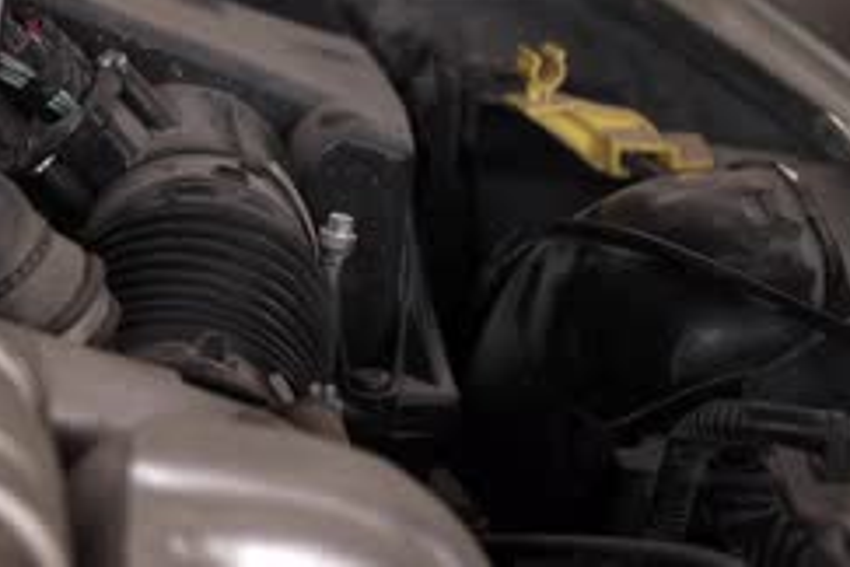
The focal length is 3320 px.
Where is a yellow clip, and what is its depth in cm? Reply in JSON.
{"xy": [596, 120], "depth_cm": 112.7}
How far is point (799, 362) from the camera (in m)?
1.00
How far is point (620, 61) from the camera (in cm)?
119.4
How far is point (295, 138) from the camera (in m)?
1.08
